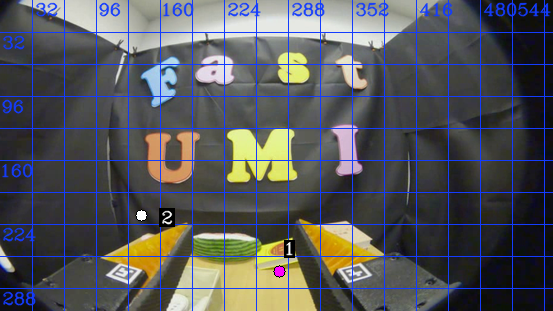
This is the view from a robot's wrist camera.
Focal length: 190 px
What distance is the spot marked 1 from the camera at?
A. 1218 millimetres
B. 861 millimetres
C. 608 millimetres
C
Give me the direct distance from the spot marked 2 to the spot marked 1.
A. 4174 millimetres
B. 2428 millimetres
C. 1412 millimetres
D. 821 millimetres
D
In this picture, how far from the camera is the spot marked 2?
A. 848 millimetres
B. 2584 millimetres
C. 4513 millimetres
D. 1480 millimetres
A
